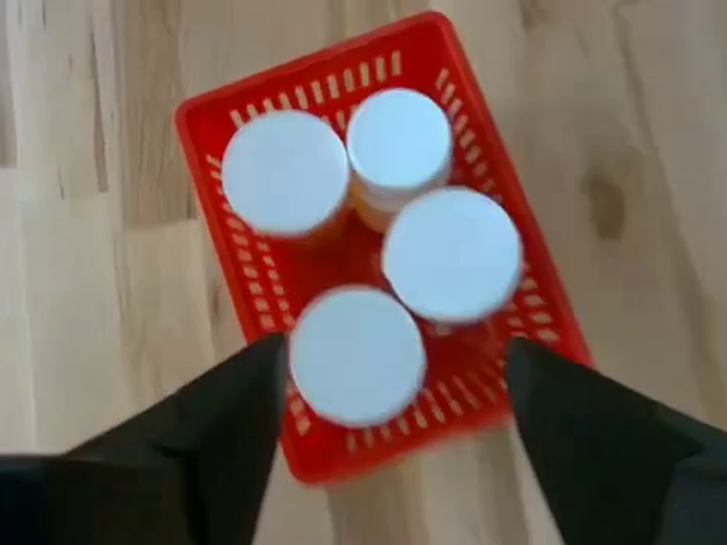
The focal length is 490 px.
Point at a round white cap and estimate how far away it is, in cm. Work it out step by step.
Position in the image: (452, 244)
Opposite edges: (405, 208), (502, 305)
Apparent size = √((502 − 405)² + (305 − 208)²) = 137 px
Actual size ≈ 4.5 cm
Distance = focal length × actual size / apparent size = 490 × 4.5 / 137 = 16.1 cm
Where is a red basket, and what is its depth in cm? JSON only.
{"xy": [408, 55], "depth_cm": 19.8}
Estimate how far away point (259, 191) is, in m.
0.171
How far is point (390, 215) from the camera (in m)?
0.190
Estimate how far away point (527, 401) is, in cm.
9.4
